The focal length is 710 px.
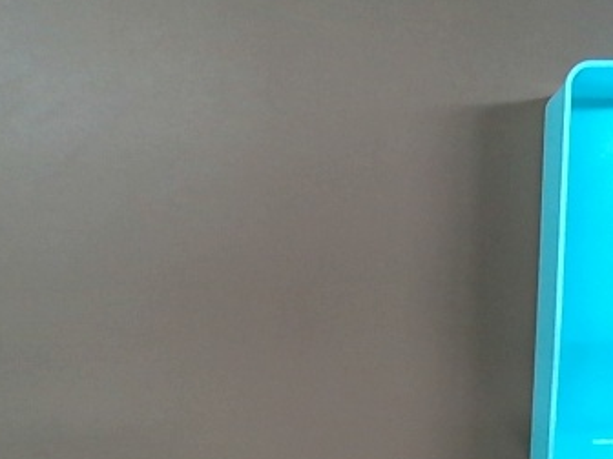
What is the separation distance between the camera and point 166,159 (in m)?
0.569

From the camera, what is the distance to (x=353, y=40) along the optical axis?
547 mm

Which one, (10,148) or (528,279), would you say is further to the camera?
(10,148)

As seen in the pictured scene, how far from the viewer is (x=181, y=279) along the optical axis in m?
0.574

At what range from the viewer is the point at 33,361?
59.4 cm

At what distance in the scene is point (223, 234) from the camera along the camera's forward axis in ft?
1.863

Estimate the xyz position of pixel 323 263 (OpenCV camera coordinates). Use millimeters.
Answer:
(14, 27, 560)

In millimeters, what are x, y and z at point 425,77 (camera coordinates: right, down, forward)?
(91, -114, 542)

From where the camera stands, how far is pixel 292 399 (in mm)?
571

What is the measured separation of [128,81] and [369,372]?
29.3 cm

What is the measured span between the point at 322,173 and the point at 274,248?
69 mm

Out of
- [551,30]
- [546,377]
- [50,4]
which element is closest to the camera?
[546,377]

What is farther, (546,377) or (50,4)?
(50,4)

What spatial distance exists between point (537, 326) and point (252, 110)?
0.279 m

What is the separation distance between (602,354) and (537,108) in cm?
20.1

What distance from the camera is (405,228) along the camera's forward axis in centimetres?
55.1

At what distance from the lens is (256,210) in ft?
1.849

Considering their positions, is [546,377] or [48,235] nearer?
[546,377]

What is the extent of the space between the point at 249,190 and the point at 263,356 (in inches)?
5.23

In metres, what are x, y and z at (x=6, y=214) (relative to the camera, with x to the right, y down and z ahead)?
(-0.235, -0.010, 0.587)

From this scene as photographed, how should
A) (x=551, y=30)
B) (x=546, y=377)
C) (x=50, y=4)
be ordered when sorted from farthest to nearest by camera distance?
(x=50, y=4), (x=551, y=30), (x=546, y=377)

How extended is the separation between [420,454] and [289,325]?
0.153 metres

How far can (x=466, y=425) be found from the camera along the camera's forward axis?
55.7 centimetres
